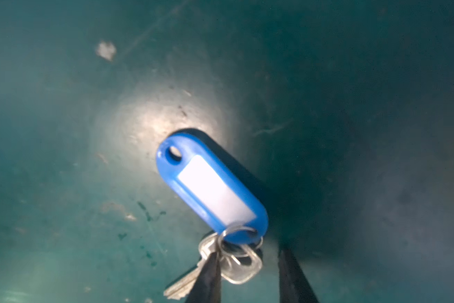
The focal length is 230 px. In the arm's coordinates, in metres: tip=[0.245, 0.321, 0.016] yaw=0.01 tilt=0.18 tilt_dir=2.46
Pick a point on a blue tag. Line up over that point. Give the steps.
Blue tag: at (192, 169)
Going straight down, the gripper lands at: (243, 261)
Gap right in the image: about -0.018 m
Gap up in the image: about 0.039 m
Image right, in the arm's axes = (cos(yaw), sin(yaw)) = (cos(0.01), sin(0.01)) = (1.000, 0.010)
Image up, in the arm's axes = (-sin(yaw), cos(yaw)) = (-0.010, 1.000)
Move = gap right * image right + gap up * image up = -0.018 * (1.000, 0.010) + 0.039 * (-0.010, 1.000) = (-0.018, 0.039) m
New position = tip + move = (0.245, 0.321) + (-0.018, 0.039) = (0.227, 0.360) m
Distance to move = sqrt((-0.018)^2 + 0.039^2) = 0.043 m
Lined up to begin with (within 0.02 m)? 0.043 >= 0.02, so no
